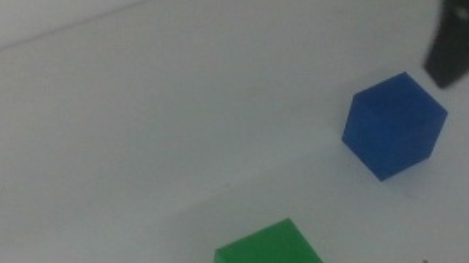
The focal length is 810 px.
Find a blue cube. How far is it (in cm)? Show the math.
Pixel: (394, 122)
Opposite edges: (360, 92), (426, 158)
Apparent span = sqrt((426 - 360)**2 + (158 - 92)**2) = 93 px
True span ~ 7.3 cm
Depth = focal length * true span / apparent span = 810 * 7.3 / 93 = 63.6 cm
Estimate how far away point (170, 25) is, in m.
0.737
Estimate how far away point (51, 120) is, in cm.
65.3
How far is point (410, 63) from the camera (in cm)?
72.8
